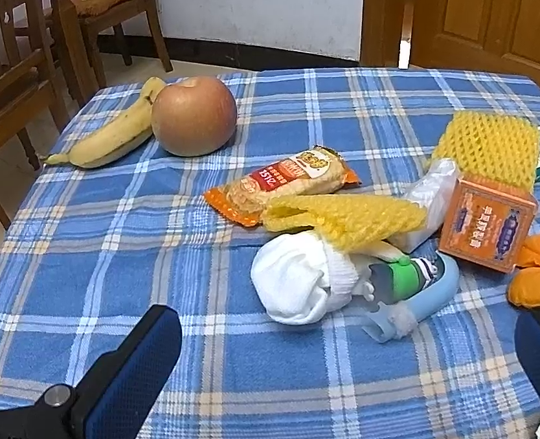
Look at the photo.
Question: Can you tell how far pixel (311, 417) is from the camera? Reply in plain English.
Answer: The distance from the camera to pixel (311, 417) is 0.176 meters.

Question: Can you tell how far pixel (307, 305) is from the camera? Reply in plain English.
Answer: The distance from the camera to pixel (307, 305) is 0.183 meters.

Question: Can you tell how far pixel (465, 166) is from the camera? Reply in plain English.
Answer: The distance from the camera to pixel (465, 166) is 0.264 meters.

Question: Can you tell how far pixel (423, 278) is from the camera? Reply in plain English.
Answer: The distance from the camera to pixel (423, 278) is 0.205 meters.

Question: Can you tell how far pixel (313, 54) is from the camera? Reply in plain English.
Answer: The distance from the camera to pixel (313, 54) is 1.509 meters.

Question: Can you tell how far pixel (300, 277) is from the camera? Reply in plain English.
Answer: The distance from the camera to pixel (300, 277) is 0.186 meters.

